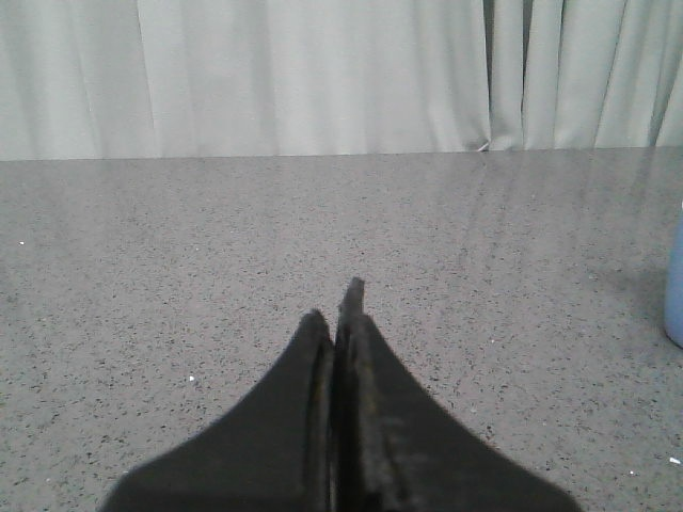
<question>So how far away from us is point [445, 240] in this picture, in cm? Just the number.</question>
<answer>56.8</answer>
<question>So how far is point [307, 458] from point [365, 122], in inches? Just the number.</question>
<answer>31.3</answer>
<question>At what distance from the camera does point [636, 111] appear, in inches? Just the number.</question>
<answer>33.9</answer>
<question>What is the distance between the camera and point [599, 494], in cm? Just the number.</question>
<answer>28.9</answer>
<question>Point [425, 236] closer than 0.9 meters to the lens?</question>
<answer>Yep</answer>
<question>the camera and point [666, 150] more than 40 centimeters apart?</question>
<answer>Yep</answer>
